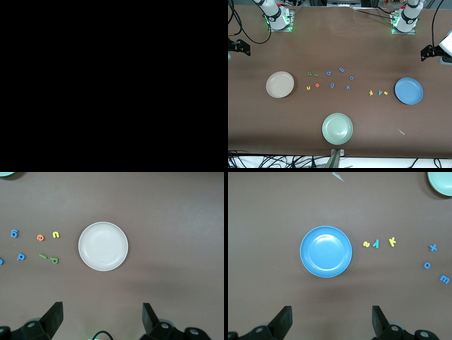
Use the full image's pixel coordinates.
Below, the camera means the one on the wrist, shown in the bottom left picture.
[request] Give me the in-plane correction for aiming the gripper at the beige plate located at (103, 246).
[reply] left: 2.6cm, up: 5.5cm
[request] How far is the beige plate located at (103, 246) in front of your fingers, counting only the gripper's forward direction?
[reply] approximately 40.8cm
